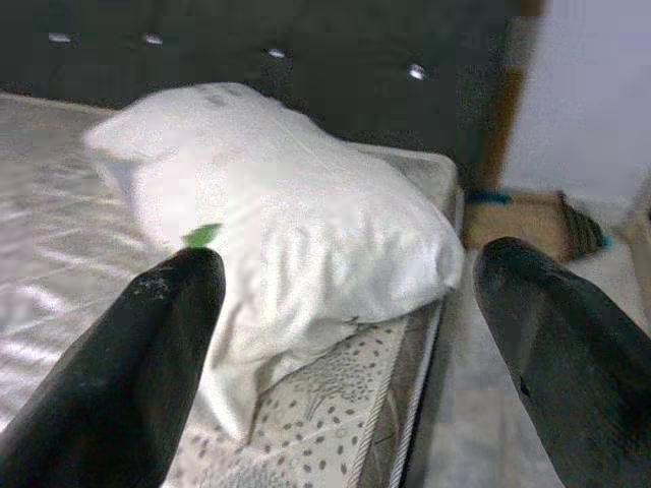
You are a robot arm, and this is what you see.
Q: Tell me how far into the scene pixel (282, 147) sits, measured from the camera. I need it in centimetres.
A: 52.7
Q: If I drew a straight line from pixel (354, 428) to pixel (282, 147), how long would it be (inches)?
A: 13.3
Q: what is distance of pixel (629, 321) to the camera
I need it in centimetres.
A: 6.6
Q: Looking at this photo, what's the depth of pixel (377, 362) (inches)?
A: 18.8
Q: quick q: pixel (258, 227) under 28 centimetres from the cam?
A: no
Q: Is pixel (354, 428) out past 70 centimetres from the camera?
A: no
